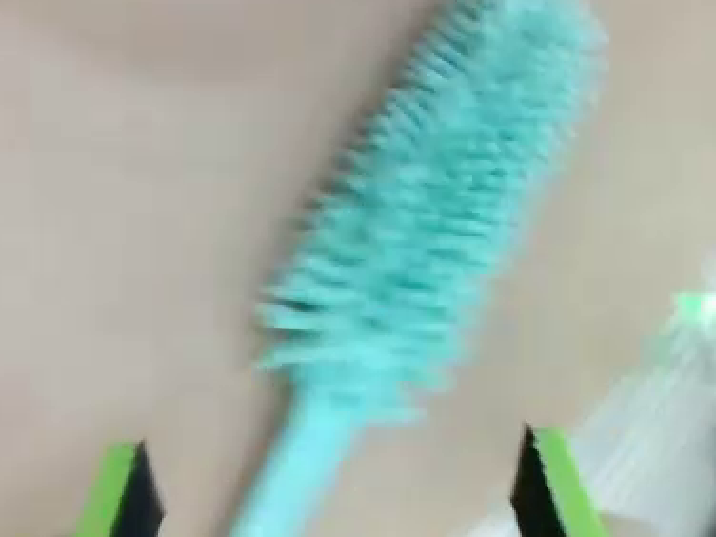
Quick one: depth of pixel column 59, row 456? Around 28.7 centimeters.
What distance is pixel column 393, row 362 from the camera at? Its depth is about 35.0 centimeters.
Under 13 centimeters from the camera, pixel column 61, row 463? Nope.
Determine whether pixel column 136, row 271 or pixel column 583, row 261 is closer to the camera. Pixel column 136, row 271 is closer to the camera.
